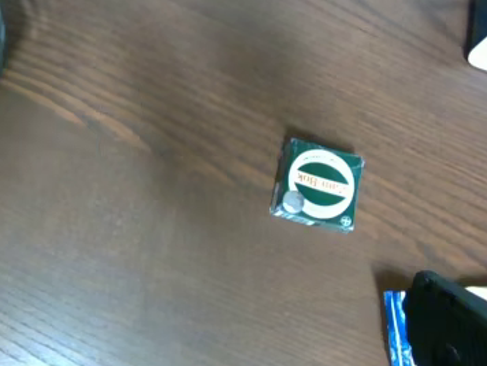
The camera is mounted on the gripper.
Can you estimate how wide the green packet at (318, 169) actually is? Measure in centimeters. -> roughly 6.4 cm
